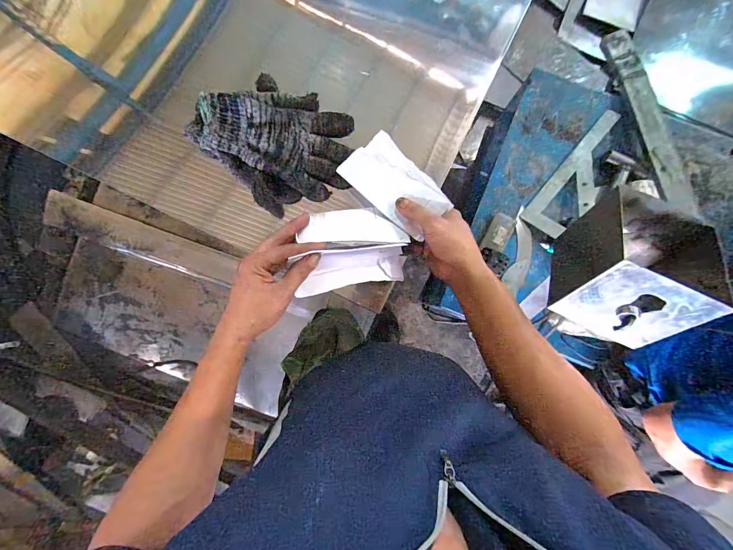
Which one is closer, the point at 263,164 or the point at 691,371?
the point at 263,164

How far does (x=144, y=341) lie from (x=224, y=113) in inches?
51.39

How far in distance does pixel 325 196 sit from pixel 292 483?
37.4 centimetres

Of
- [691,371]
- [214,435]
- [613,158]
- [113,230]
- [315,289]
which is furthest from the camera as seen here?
[113,230]

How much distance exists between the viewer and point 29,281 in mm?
1500

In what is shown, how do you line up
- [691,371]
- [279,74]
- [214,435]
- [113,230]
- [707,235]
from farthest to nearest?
[279,74] > [113,230] > [691,371] > [707,235] > [214,435]

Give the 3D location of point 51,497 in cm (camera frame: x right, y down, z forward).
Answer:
(-124.9, 88.2, 135.1)

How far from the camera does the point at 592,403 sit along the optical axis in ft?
1.14

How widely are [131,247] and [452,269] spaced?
143.8 cm

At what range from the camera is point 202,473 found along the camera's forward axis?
0.34 m

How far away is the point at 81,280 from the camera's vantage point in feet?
4.59

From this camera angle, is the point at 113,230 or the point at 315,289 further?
the point at 113,230

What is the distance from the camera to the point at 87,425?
140.8 centimetres

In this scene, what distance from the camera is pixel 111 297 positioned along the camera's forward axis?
4.618ft

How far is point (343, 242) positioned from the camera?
444 millimetres

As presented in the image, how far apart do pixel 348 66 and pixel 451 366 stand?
2.953ft

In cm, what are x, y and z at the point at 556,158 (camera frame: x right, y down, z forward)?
(53.1, -32.4, 94.9)

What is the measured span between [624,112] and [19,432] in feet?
7.91

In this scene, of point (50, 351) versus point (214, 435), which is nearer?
point (214, 435)

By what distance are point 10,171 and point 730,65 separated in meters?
3.26

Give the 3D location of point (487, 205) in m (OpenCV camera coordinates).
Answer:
(0.340, -0.194, 0.953)

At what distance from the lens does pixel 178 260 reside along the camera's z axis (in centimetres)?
143.4

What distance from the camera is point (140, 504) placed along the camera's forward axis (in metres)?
0.31
